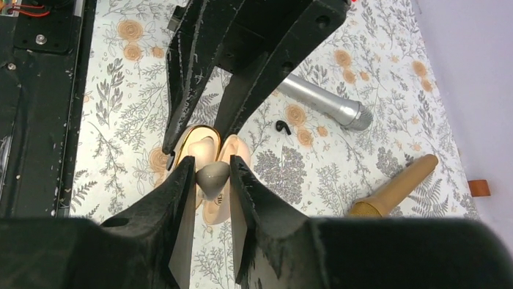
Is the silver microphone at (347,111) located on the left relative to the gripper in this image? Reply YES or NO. NO
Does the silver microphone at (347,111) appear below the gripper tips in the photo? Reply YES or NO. NO
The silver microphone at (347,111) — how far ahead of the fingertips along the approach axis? 27.2cm
